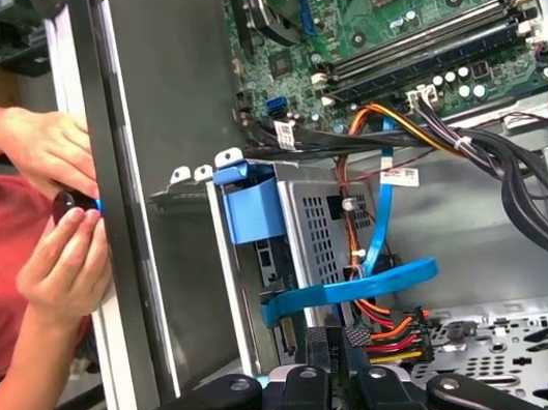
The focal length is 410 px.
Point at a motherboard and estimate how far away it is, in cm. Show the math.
Pixel: (343, 22)
Edges: (229, 33), (536, 33)
Size in the image = 536 - 229 = 307 px
Real size: about 25.5 cm
Distance = focal length * real size / size in the image = 410 * 25.5 / 307 = 34.1 cm
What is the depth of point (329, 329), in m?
0.155
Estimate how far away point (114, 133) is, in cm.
23.0
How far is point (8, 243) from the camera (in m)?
0.644
